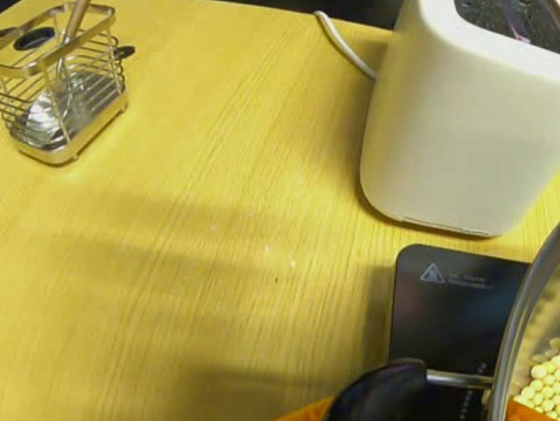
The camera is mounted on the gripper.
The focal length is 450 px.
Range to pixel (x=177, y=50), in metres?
0.447 m

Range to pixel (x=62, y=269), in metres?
0.268 m

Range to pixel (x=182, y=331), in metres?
0.247 m

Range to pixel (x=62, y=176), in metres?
0.319 m

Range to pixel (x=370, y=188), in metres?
0.293 m

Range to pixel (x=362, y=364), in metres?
0.231 m

